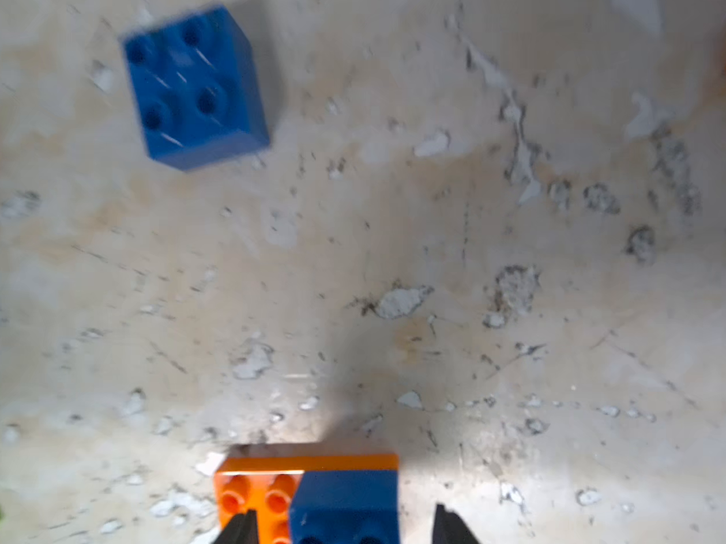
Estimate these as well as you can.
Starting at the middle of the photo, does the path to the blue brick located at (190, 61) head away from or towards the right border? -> Away from
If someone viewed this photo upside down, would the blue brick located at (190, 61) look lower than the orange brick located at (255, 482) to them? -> Yes
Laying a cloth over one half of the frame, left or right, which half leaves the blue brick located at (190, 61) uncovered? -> Right
